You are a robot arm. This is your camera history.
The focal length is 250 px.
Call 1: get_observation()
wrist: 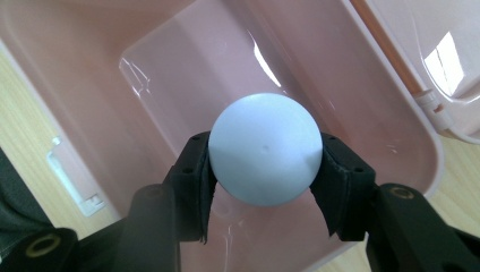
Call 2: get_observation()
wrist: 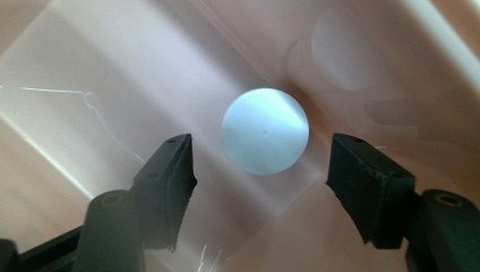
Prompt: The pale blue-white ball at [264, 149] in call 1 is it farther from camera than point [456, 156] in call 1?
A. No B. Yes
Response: A.

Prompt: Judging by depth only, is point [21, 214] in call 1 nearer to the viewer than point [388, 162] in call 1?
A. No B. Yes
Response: A.

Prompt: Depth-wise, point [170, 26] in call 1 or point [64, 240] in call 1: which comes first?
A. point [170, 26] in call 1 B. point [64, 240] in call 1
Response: B.

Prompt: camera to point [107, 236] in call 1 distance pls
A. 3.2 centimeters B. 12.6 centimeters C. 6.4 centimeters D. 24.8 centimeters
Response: C.

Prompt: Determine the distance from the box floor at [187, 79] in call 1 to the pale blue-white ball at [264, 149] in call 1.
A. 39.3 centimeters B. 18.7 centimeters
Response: B.

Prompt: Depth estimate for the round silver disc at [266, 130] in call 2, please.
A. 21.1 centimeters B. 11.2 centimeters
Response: B.

